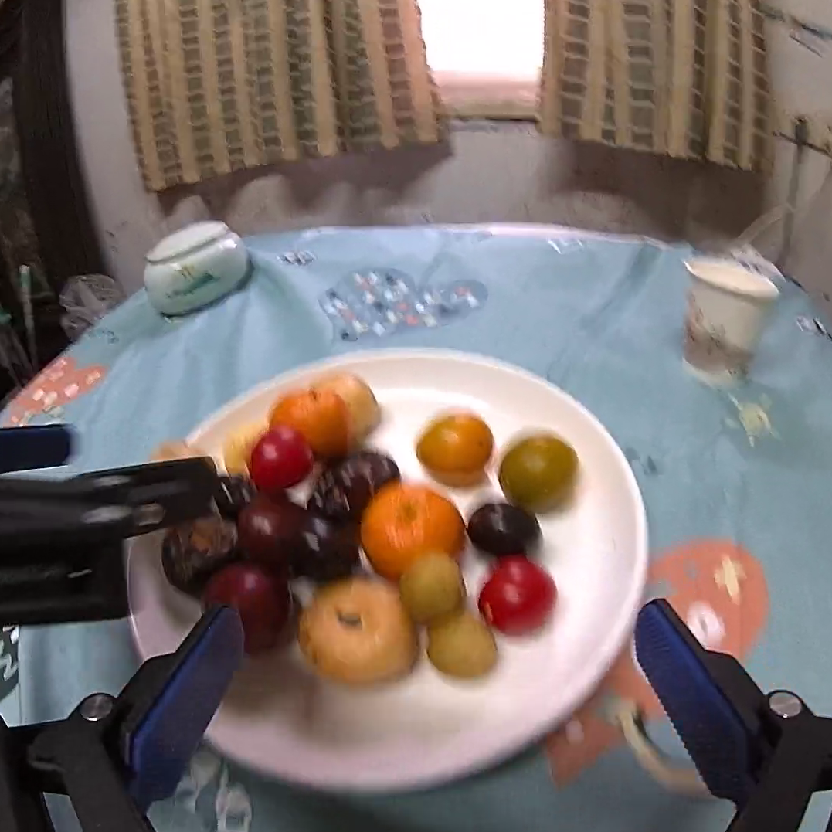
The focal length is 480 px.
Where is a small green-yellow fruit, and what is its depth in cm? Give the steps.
Location: (431, 586)
Edges: (418, 559), (447, 618)
Apparent size = sqrt((447 - 418)**2 + (618 - 559)**2) = 66 px
Physical size ~ 2.5 cm
Depth = focal length * physical size / apparent size = 480 * 2.5 / 66 = 18.2 cm
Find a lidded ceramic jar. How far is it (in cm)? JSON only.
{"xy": [198, 268], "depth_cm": 45.9}
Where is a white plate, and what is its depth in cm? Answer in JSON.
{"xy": [611, 461], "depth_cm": 22.8}
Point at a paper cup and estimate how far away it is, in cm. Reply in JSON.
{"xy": [723, 322], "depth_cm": 27.6}
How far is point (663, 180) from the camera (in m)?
0.797
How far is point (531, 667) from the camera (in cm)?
17.9
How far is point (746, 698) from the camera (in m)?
0.066
